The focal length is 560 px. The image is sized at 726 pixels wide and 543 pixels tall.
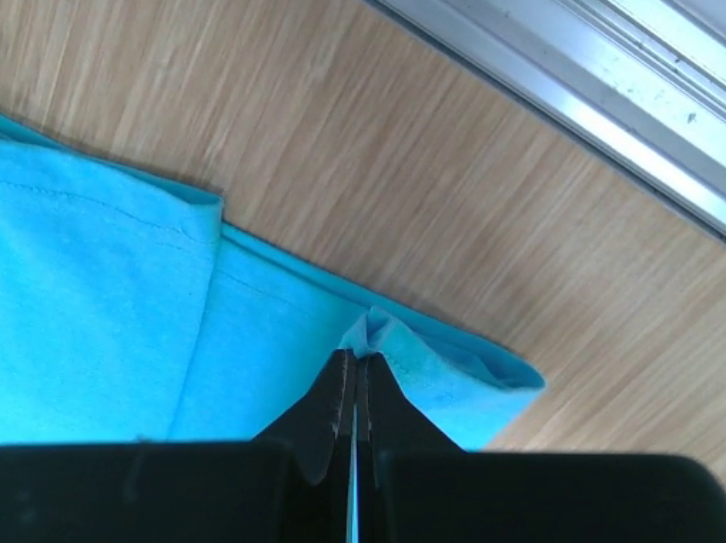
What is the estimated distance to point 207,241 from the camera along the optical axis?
0.191 m

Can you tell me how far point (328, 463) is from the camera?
0.238 ft

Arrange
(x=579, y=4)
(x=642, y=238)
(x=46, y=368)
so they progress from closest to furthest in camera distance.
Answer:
(x=579, y=4), (x=642, y=238), (x=46, y=368)

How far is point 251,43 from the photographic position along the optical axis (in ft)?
0.555

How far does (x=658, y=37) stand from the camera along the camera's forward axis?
156 mm

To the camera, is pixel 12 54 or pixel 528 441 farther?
pixel 528 441

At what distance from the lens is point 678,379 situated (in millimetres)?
195

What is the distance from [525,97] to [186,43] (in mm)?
104

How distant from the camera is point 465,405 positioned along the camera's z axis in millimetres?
191

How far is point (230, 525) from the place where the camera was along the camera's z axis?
0.104 ft

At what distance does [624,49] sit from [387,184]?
0.078m

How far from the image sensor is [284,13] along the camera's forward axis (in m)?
0.164

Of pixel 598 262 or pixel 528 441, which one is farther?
pixel 528 441

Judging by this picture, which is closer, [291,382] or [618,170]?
[618,170]

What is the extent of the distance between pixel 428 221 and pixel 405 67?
0.157 feet

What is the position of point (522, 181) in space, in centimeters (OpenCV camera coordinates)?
(5.0, -2.8, 17.4)

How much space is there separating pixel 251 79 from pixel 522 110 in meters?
0.082

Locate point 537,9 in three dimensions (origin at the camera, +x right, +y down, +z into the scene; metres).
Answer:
(0.049, -0.073, 0.158)

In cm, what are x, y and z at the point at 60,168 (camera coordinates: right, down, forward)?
(-10.0, -3.4, 18.6)

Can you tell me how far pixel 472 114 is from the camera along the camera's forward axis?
0.552 feet

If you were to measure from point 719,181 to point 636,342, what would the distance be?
0.058m

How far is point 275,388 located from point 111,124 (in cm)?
11.2

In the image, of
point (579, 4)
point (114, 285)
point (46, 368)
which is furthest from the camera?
point (46, 368)
